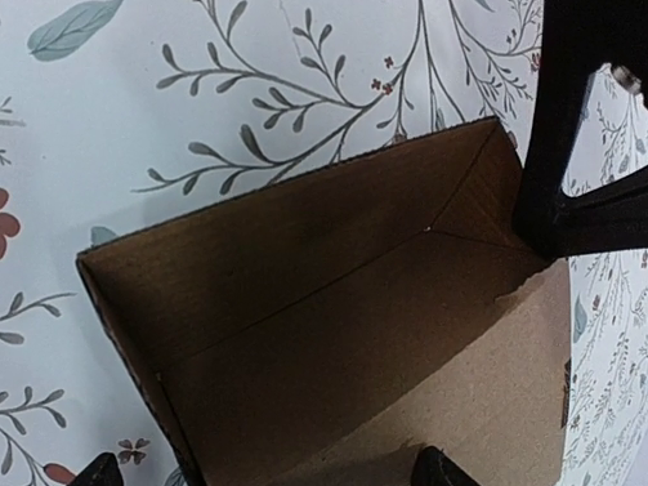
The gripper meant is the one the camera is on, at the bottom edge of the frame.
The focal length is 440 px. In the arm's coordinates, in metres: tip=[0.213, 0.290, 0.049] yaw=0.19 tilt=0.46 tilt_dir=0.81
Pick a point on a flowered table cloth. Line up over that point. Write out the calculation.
Flowered table cloth: at (56, 97)
Spot straight below the gripper: (267, 476)
Offset right in the image ≈ -0.040 m
Offset up in the image ≈ 0.091 m
Image right, in the arm's axes = (cos(yaw), sin(yaw)) = (cos(0.19), sin(0.19)) = (0.982, 0.189)
Image up, in the arm's axes = (-sin(yaw), cos(yaw)) = (-0.189, 0.982)
Move = offset right × image right + offset up × image up = -0.040 × (0.982, 0.189) + 0.091 × (-0.189, 0.982) = (-0.056, 0.082) m
New position = tip + move = (0.213, 0.290) + (-0.056, 0.082) = (0.157, 0.372) m
Distance to move = √((-0.056)² + 0.082²) = 0.099 m
Lined up to begin with (within 0.02 m)? 0.099 ≥ 0.02, so no
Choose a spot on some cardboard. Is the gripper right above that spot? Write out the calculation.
Cardboard: at (351, 316)
Spot straight below the gripper: (267, 476)
Offset right in the image ≈ 0.033 m
Offset up in the image ≈ 0.029 m
Image right, in the arm's axes = (cos(yaw), sin(yaw)) = (cos(0.19), sin(0.19)) = (0.982, 0.189)
Image up, in the arm's axes = (-sin(yaw), cos(yaw)) = (-0.189, 0.982)
Move = offset right × image right + offset up × image up = 0.033 × (0.982, 0.189) + 0.029 × (-0.189, 0.982) = (0.027, 0.035) m
New position = tip + move = (0.213, 0.290) + (0.027, 0.035) = (0.240, 0.325) m
Distance to move = √(0.027² + 0.035²) = 0.044 m
Lined up (within 0.02 m)? 0.044 ≥ 0.02, so no
